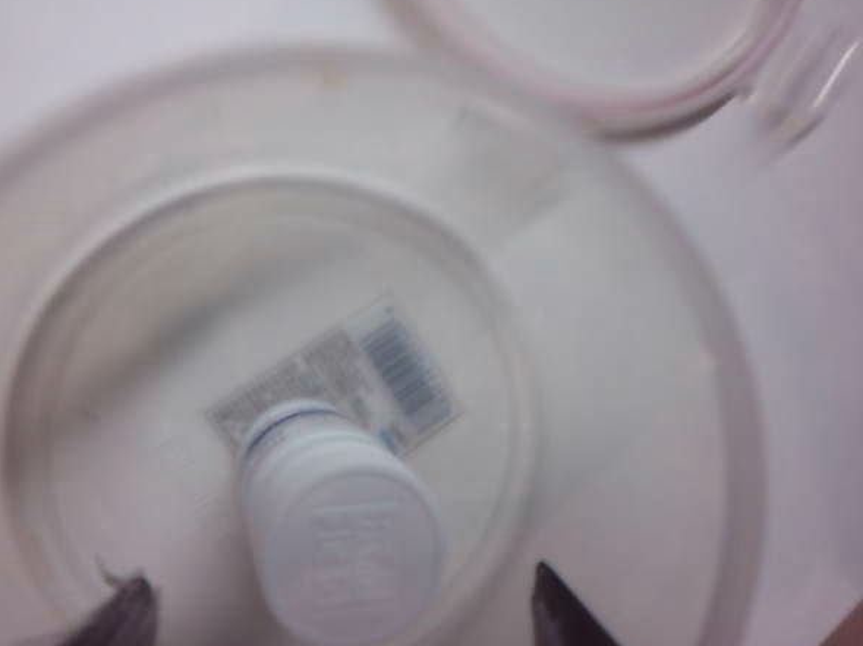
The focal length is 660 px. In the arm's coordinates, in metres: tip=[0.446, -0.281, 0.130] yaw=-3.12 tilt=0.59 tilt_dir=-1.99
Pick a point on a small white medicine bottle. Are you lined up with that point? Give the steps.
Small white medicine bottle: at (343, 541)
Where the gripper would land: (326, 566)
Offset right in the image ~ 0.003 m
Offset up in the image ~ 0.004 m
Image right, in the arm's axes = (cos(yaw), sin(yaw)) = (cos(-3.12), sin(-3.12)) = (-1.000, -0.022)
Image up, in the arm's axes = (-sin(yaw), cos(yaw)) = (0.022, -1.000)
Move = offset right * image right + offset up * image up = 0.003 * (-1.000, -0.022) + 0.004 * (0.022, -1.000) = (-0.003, -0.004) m
New position = tip + move = (0.446, -0.281) + (-0.003, -0.004) = (0.443, -0.285) m
Length of the move = sqrt((-0.003)**2 + (-0.004)**2) = 0.005 m
Lined up (within 0.02 m)? 0.005 < 0.02, so yes
